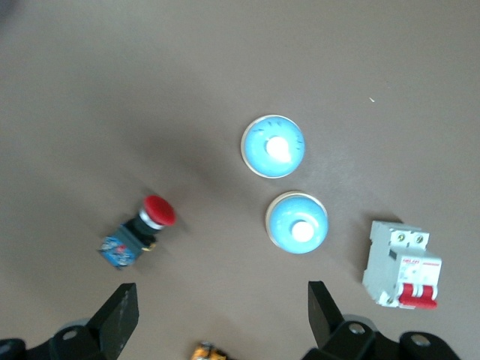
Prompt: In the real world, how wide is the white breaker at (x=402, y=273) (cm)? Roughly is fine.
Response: 7 cm.

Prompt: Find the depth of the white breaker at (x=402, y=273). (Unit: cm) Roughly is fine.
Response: 25 cm.

